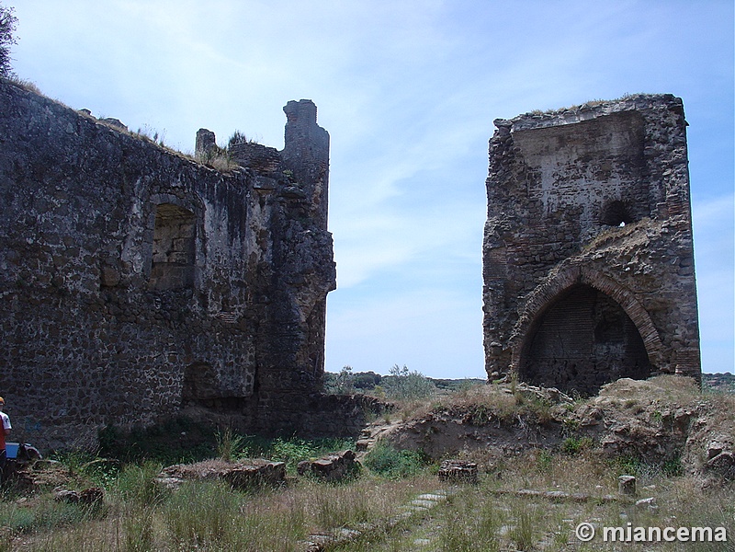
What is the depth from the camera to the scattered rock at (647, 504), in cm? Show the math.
Opposite edges: (635, 506), (656, 503)
Real span across the line of sight ≈ 23.3 cm
Span in pixels = √((656 − 635)² + (506 − 503)²) = 21 px
Focal length ≈ 690 px
Depth = focal length × real span ÷ span in pixels = 690 × 23.3 ÷ 21 = 765.6 cm
